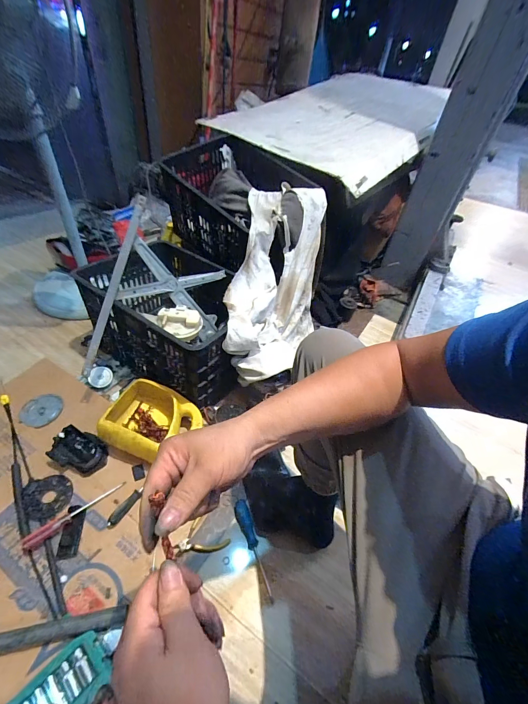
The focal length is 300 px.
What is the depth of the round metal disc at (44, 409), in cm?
81.2
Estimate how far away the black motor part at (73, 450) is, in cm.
70.9
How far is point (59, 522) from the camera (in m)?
0.628
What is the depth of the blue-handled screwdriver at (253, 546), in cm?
64.2
